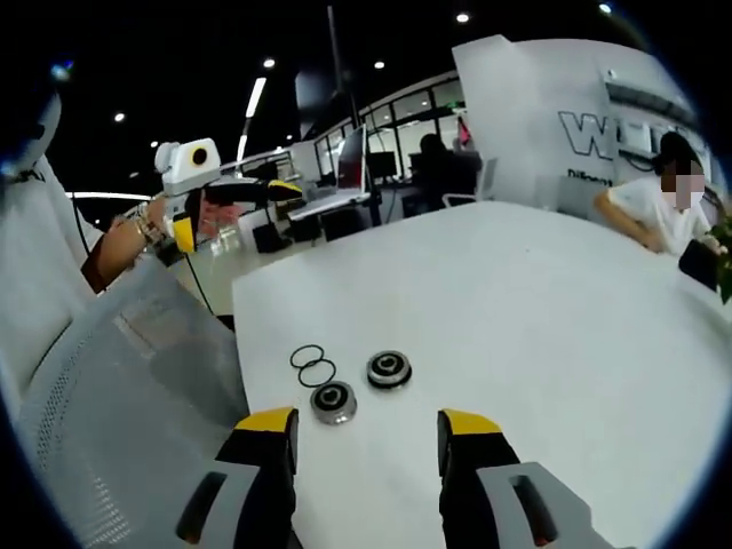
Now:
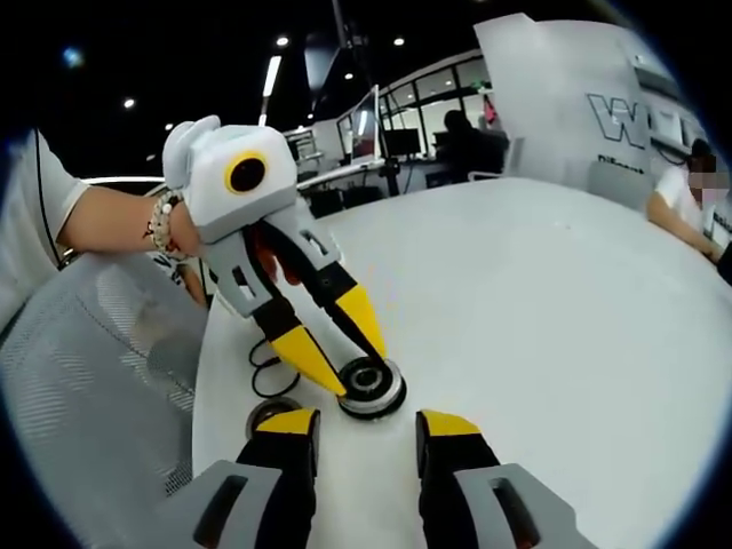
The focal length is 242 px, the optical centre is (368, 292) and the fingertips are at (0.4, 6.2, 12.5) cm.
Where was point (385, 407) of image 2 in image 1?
[400, 380]
